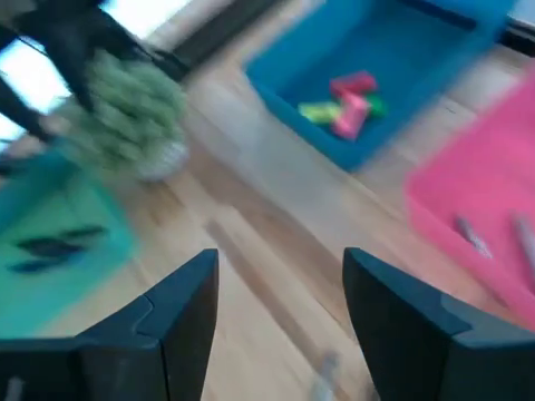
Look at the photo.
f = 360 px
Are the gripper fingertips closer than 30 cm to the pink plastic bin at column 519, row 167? no
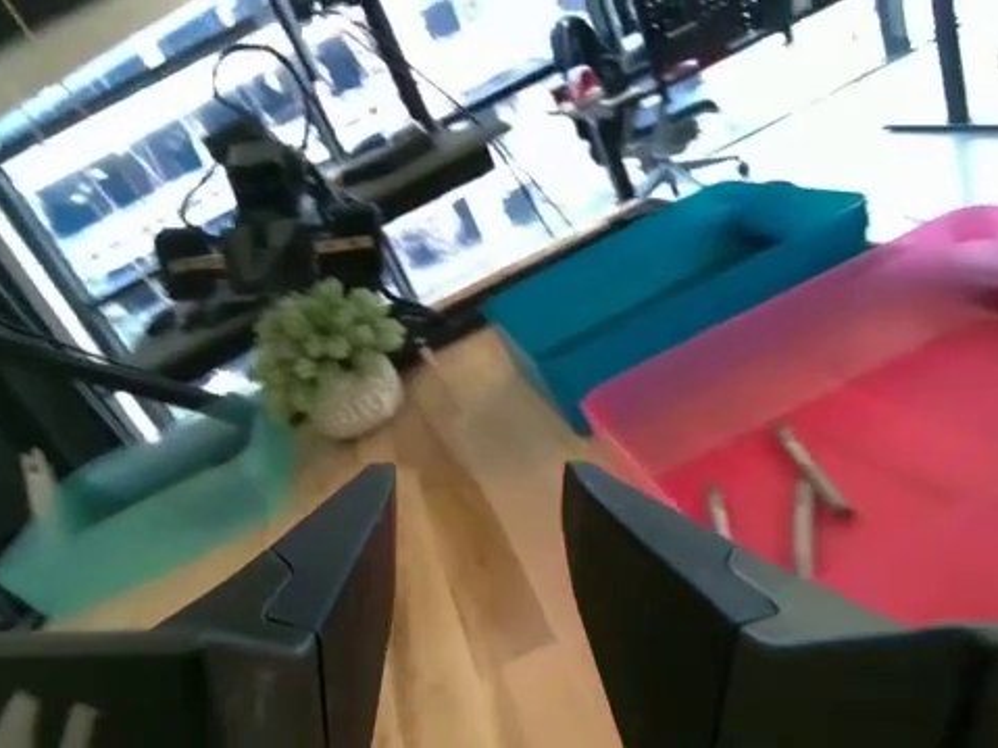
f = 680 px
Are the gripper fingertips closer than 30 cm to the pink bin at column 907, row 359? no
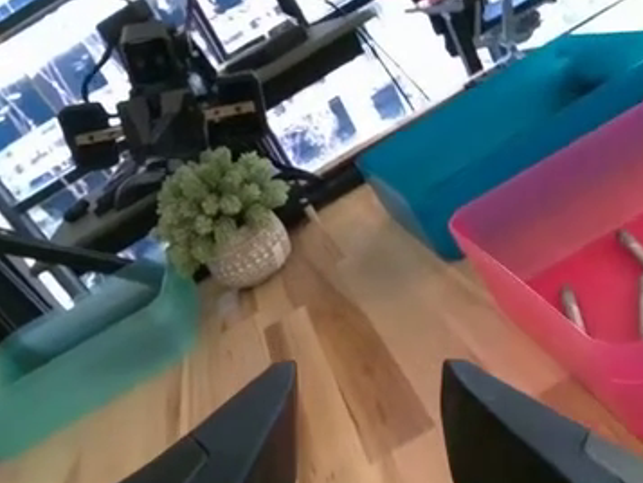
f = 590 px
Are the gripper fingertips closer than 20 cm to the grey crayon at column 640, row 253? no
